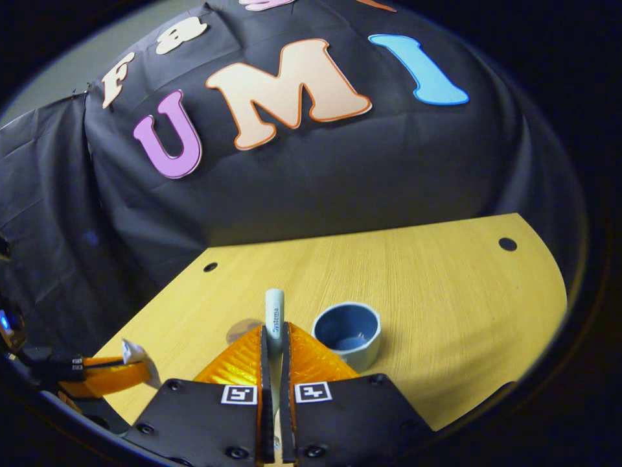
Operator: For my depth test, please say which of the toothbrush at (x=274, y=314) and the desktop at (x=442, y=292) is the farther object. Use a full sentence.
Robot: Out of the toothbrush at (x=274, y=314) and the desktop at (x=442, y=292), the one further from the camera is the desktop.
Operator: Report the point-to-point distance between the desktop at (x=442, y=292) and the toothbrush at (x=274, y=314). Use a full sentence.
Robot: The desktop at (x=442, y=292) and the toothbrush at (x=274, y=314) are 35.1 centimetres apart.
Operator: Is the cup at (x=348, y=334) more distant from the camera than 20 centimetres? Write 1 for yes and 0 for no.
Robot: 1
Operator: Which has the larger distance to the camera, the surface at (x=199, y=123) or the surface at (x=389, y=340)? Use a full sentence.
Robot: Of the surface at (x=199, y=123) and the surface at (x=389, y=340), the one sitting further away is the surface at (x=199, y=123).
